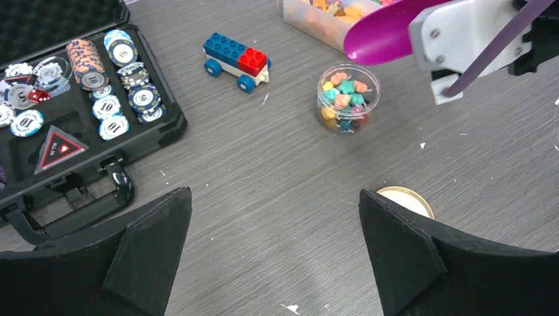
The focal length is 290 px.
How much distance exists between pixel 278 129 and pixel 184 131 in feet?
0.457

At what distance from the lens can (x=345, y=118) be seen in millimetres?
389

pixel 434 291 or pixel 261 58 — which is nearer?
pixel 434 291

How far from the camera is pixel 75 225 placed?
349 mm

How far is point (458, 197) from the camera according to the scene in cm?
37.2

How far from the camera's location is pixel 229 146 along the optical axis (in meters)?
0.412

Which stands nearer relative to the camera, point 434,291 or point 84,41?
point 434,291

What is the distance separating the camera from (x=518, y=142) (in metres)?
0.401

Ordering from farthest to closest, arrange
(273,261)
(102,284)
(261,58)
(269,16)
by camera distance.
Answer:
1. (269,16)
2. (261,58)
3. (273,261)
4. (102,284)

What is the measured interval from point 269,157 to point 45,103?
0.315 m

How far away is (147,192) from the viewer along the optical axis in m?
0.386

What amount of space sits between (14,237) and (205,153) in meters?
0.262

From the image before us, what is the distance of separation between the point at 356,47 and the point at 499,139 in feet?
0.849

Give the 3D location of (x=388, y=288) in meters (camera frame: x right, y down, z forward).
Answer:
(0.042, 0.050, 0.109)

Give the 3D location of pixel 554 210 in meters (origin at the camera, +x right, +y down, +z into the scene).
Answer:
(0.351, 0.065, 0.360)

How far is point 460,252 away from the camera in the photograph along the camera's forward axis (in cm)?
6.7

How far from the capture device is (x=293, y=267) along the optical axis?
343 millimetres

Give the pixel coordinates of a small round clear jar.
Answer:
(345, 129)
